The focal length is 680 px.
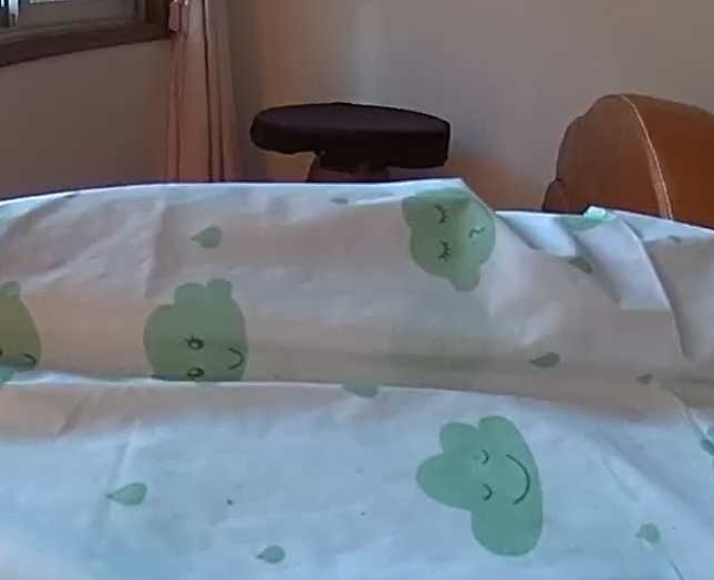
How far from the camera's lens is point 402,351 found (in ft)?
0.929

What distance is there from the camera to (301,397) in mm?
265

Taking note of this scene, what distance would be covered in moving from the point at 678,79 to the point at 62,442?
7.905ft

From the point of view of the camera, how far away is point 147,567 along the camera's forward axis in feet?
0.589

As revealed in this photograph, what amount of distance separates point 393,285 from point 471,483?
10.3 centimetres

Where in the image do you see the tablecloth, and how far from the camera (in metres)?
(281, 530), 0.200 metres

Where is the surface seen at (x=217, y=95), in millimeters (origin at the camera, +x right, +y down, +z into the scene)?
(-457, -675, 2199)

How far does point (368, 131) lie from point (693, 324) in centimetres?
167.9

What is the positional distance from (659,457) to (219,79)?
2175 mm

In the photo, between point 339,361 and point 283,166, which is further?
point 283,166

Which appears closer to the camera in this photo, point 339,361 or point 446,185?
point 339,361

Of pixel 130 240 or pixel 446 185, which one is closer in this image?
pixel 130 240

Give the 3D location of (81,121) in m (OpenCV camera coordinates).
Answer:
(-0.751, -0.512, 1.757)

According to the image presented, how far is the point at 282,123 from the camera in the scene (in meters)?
1.958

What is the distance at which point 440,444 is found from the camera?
24.5 cm

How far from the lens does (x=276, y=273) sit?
0.969 feet

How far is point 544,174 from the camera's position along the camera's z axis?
2376 mm

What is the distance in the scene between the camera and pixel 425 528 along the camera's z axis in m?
0.205
